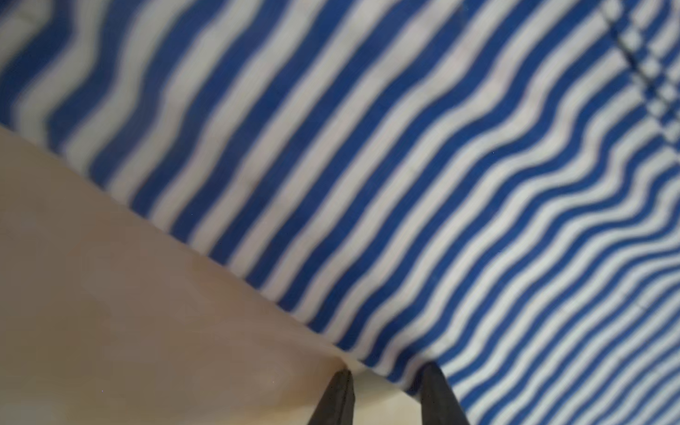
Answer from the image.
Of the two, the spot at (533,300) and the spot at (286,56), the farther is the spot at (533,300).
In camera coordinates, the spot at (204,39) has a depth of 0.062m.
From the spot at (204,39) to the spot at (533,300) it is 0.100m.
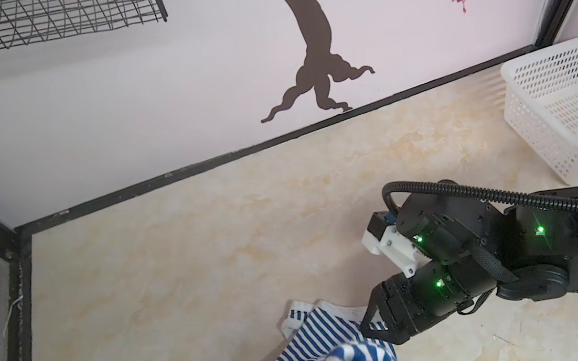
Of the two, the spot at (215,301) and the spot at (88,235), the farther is the spot at (88,235).
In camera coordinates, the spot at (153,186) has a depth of 0.701m.
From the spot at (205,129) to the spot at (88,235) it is 0.248m.
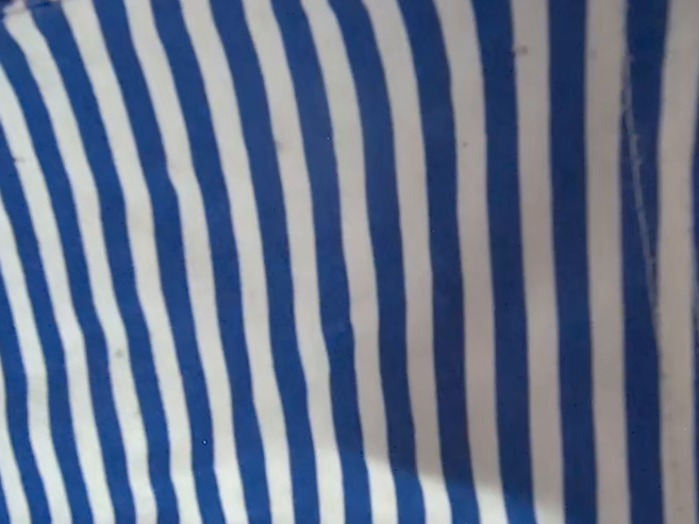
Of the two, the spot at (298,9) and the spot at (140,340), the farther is the spot at (140,340).
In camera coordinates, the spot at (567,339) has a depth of 0.111m.
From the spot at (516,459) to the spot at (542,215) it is 0.039m.
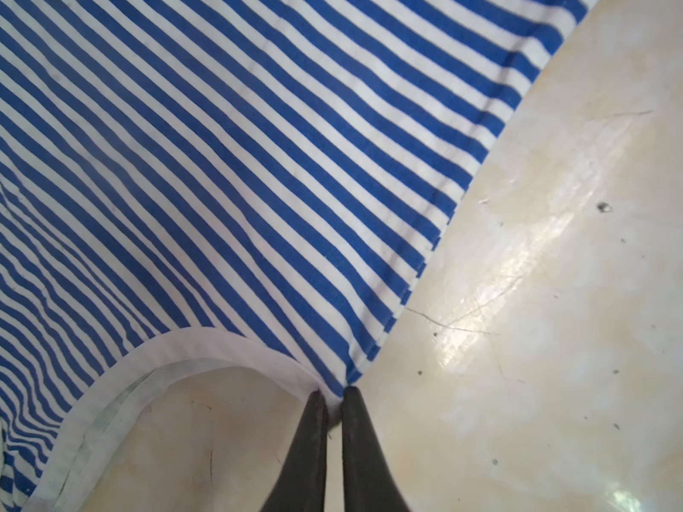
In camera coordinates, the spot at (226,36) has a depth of 0.112m.
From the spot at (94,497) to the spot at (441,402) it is 0.199m.
